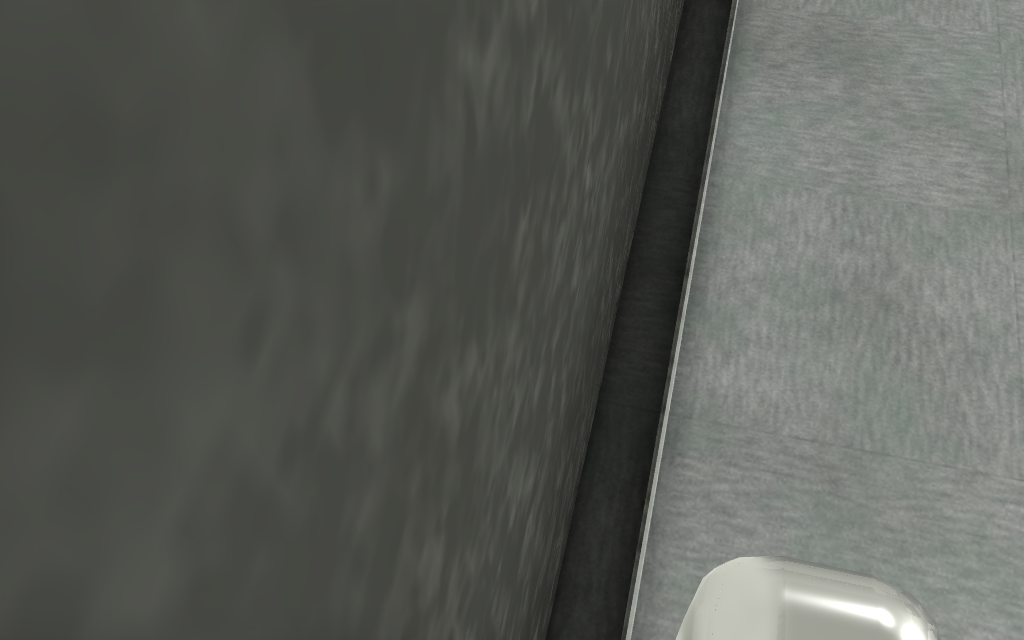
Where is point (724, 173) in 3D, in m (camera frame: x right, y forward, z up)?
(0.393, 1.663, 0.271)

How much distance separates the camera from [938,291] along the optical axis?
1496 mm

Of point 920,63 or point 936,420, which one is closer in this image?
point 936,420

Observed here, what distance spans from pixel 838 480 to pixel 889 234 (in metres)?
0.486

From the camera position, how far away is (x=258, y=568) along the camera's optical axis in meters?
0.247

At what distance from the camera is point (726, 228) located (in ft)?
5.227

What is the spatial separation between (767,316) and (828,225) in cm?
23.0

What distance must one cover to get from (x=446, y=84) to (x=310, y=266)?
125mm

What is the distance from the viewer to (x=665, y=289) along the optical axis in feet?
5.019

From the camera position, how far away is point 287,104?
21.7 cm

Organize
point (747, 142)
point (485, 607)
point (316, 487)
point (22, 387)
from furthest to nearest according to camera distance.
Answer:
point (747, 142) > point (485, 607) > point (316, 487) > point (22, 387)

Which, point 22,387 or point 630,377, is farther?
point 630,377

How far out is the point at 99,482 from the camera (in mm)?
169

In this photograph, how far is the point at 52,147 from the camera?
0.142 meters

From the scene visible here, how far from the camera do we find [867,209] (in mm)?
1598

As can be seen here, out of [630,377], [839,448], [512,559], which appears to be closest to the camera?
[512,559]

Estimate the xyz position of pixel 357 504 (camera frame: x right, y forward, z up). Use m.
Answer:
(-0.055, 0.323, -0.066)

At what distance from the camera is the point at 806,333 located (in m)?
1.466

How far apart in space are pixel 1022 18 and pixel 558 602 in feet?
5.015

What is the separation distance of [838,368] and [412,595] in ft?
3.771

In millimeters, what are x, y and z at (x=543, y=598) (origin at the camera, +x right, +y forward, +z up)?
(38, 1095, -339)

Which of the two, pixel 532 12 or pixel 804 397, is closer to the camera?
pixel 532 12

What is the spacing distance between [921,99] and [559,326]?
1.275m
